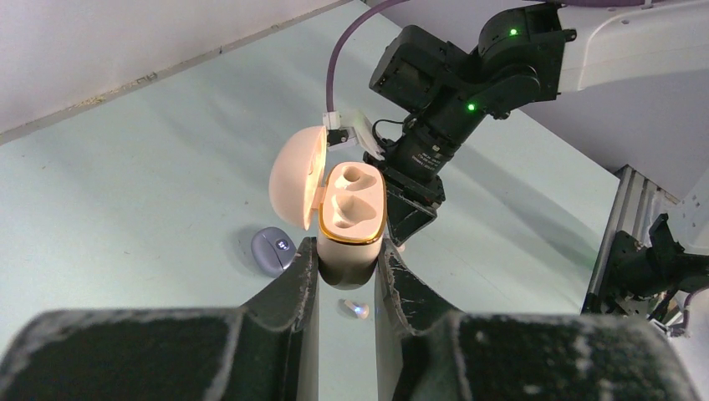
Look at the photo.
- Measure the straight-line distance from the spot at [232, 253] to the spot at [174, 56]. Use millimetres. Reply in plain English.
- Approximately 357 mm.
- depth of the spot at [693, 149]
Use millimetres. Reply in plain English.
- Close to 681 mm.
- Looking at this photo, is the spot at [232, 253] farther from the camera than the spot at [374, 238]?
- yes
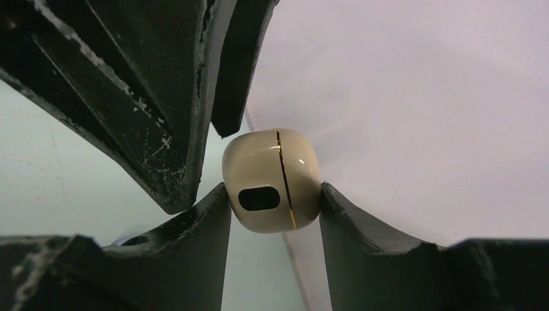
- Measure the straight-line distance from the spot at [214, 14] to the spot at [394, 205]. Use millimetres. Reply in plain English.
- Approximately 504 mm.
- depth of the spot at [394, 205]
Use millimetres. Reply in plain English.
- Close to 501 mm.
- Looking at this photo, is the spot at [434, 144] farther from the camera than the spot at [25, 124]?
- yes
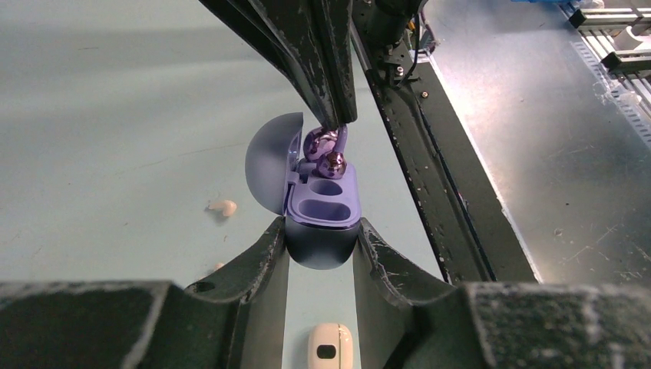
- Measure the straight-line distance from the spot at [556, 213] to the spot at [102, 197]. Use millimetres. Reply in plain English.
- Approximately 591 mm.
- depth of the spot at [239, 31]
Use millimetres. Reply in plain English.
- Close to 131 mm.
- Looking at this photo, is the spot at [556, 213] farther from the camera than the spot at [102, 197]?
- yes
